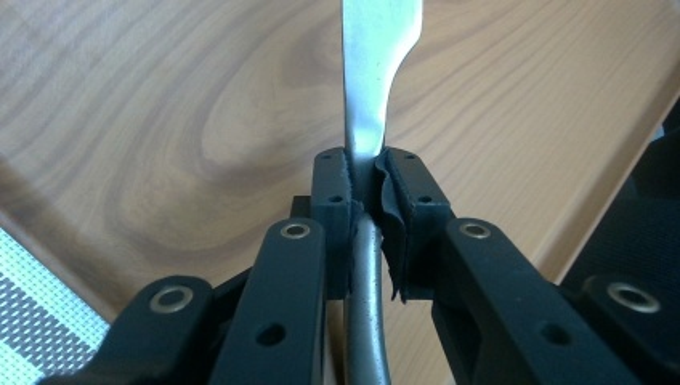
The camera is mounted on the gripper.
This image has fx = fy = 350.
Which is closer to where the photo was taken from, the spot at pixel (157, 310) or the spot at pixel (244, 143)?

Weighing the spot at pixel (157, 310) against the spot at pixel (244, 143) for camera distance, the nearer is the spot at pixel (157, 310).

between the spot at pixel (212, 331) and the spot at pixel (323, 113) which is further from camera

Of the spot at pixel (212, 331) and the spot at pixel (323, 113), the one farther from the camera is the spot at pixel (323, 113).

i need the depth for the spot at pixel (534, 125)

The distance between the lens and the spot at pixel (534, 125) is 0.180 m.

